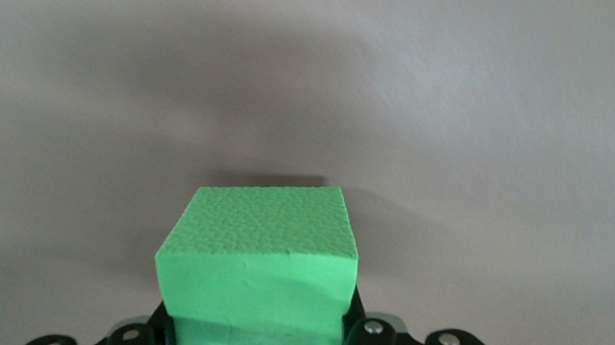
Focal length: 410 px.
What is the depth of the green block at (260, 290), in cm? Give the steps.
Physical span ~ 5.5 cm
Opposite edges: (161, 290), (353, 290)
Span in pixels = 353 - 161 = 192 px
Depth = focal length * physical span / span in pixels = 410 * 5.5 / 192 = 11.7 cm
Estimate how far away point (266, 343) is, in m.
0.121
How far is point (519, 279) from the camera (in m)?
0.190
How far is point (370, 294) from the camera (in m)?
0.194
